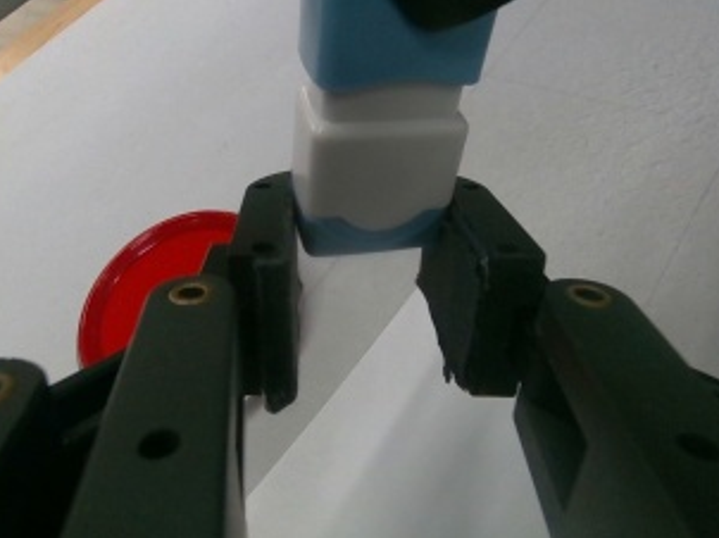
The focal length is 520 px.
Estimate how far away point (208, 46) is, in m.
0.293
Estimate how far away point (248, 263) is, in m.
0.083
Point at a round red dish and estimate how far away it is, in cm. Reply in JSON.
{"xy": [163, 255], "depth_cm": 19.2}
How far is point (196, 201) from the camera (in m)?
0.223
